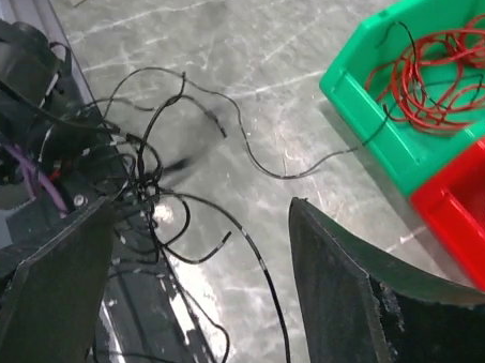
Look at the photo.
the green plastic bin at (411, 153) sideways distance from gripper: Right 5.7 in
the red plastic bin at (451, 201) lateral position vs fingertips: Right 6.4 in
the green plastic bin at (411, 153) depth estimate: 11.9 in
end effector to the red plastic bin at (451, 201) axial: 3.0 in
